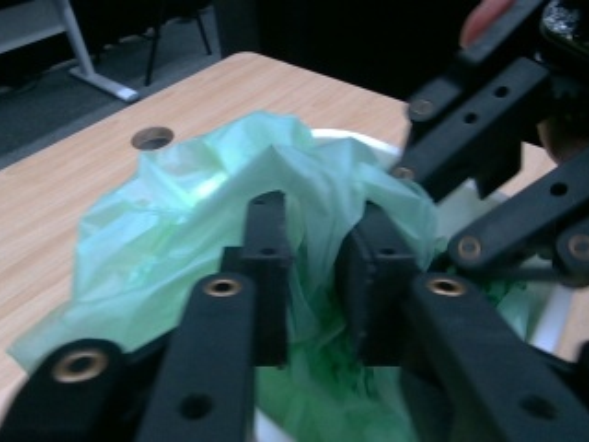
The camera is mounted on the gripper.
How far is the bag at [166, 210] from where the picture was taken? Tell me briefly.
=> Somewhere near 14.3 centimeters.
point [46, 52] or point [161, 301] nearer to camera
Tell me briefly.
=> Point [161, 301] is the nearer one.
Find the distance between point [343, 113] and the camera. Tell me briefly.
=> 50.2 centimeters, roughly.
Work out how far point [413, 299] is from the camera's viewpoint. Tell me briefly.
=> Roughly 7.5 centimeters from the viewpoint.
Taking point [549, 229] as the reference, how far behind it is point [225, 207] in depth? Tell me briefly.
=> By about 2.6 centimeters.
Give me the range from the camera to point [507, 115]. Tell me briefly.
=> About 11.9 centimeters.
